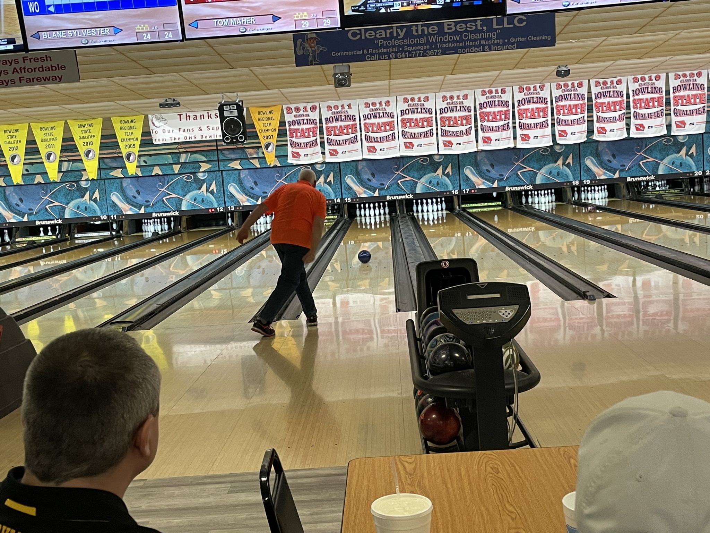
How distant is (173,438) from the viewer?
3.11m

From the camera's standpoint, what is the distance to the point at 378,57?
4043 mm

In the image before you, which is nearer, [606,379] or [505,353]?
[505,353]

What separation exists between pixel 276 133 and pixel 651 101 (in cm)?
614

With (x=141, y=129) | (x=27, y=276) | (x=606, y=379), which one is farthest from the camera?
(x=141, y=129)

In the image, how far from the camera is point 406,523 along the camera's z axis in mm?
1057

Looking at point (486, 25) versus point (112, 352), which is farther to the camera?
point (486, 25)

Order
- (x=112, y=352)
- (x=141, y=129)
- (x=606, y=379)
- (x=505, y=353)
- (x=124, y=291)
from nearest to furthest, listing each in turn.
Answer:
(x=112, y=352) < (x=505, y=353) < (x=606, y=379) < (x=124, y=291) < (x=141, y=129)

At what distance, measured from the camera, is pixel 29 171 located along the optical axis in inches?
507

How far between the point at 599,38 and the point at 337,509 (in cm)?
599

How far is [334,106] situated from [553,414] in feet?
28.2

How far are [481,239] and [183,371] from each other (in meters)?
5.97

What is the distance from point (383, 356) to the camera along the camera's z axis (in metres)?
4.17

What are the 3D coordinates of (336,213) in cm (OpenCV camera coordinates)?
(-38, -111, 1405)

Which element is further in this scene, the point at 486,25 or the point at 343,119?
the point at 343,119

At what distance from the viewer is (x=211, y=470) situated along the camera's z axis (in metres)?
2.74

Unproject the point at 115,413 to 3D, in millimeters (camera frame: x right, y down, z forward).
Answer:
(-343, 209, 958)

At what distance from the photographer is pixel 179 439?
3.09 m

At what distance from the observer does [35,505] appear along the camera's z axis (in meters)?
0.91

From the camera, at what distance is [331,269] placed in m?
7.69

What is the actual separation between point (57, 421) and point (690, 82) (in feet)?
39.1

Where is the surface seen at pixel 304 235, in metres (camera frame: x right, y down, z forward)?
(-0.36, -0.22, 4.80)

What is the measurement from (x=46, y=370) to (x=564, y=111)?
11125 mm
